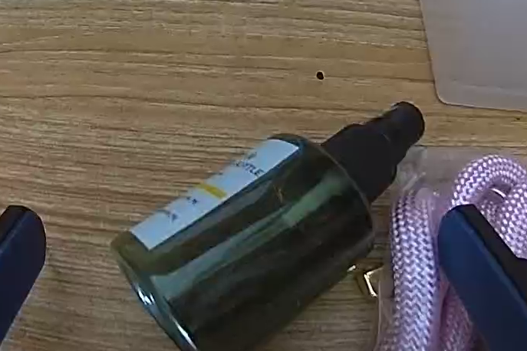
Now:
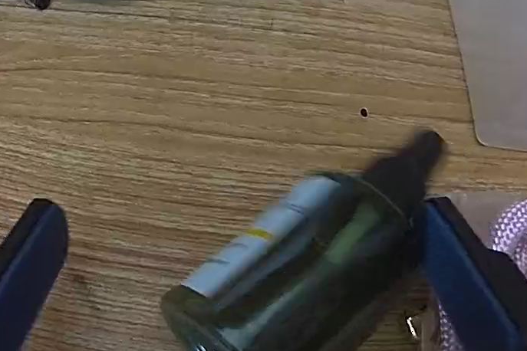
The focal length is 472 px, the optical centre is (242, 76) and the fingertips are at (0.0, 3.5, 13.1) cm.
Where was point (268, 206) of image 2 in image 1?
[222, 168]
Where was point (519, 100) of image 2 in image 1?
[487, 60]
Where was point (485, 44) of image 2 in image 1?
[448, 4]
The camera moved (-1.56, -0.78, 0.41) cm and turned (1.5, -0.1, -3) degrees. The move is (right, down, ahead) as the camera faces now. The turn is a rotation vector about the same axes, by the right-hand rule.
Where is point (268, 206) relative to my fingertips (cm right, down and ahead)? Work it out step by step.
Match in image 1: (222, 168)
Lens distortion: small
With the camera's turn undone = (222, 168) rotated by (-1.5, 0.1, 3) degrees = (218, 180)
Shift in x = 218 − 268 = -50 px
Pixels from centre = 218 − 242 = -24 px
Depth = (focal length × move right − pixels from centre × move ahead) / shift = (472 × (-1.56) − (-24) × 0.41) / (-50) = (-736.32 − (-9.84)) / (-50) = -726.48 / (-50) = 14.5 cm
Right of the camera = (x − centre x) × depth / focal length = (268 − 242) × 14.5 / 472 = 0.8 cm
Down from the camera = (y − centre y) × depth / focal length = (206 − 76) × 14.5 / 472 = 4.0 cm
Offset = (right, down, depth) − fingertips = (0.8, 4.0, 14.5) − (0.0, 3.5, 13.1) = (0.8, 0.5, 1.4) cm
Between the fingers? maybe
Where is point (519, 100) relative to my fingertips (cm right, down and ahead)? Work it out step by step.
Match in image 1: (487, 60)
Lens distortion: too large to triangulate
Depth ≈ 14.1 cm
Right of the camera ≈ 9.4 cm
Down from the camera ≈ 0.8 cm
Offset = (right, down, depth) − fingertips = (9.4, 0.8, 14.1) − (0.0, 3.5, 13.1) = (9.4, -2.7, 1.0) cm
Between the fingers? no
